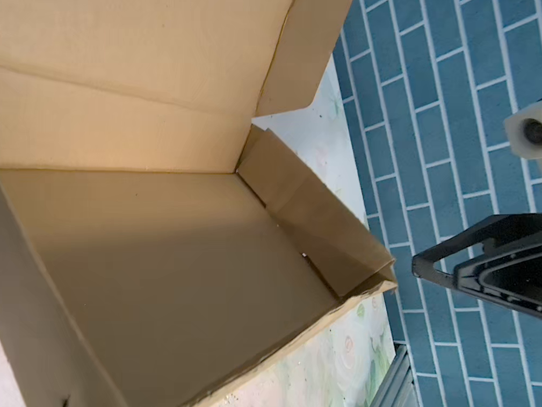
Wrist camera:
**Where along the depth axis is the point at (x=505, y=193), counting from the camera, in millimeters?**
740 mm

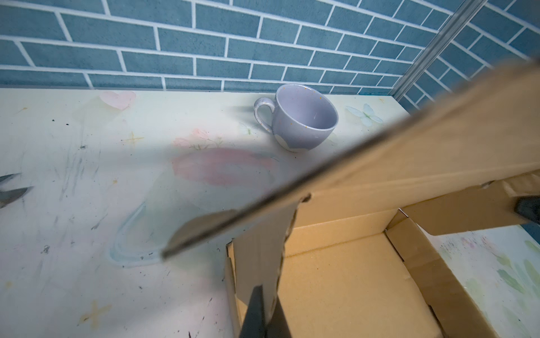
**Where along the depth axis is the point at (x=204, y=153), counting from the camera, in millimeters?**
314 mm

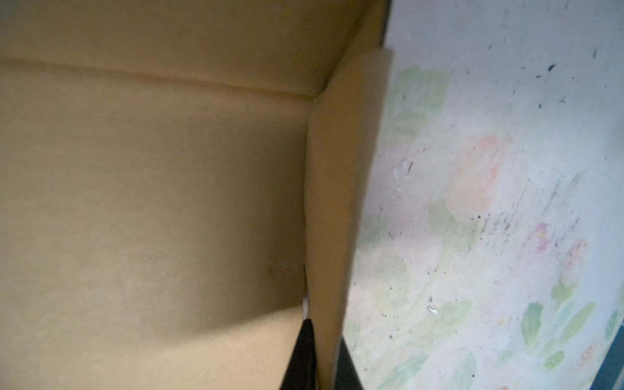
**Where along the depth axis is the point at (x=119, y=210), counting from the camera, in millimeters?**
75 mm

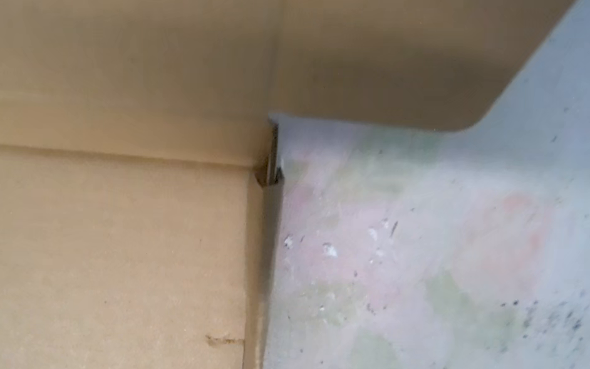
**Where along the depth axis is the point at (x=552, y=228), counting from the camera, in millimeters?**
200 mm

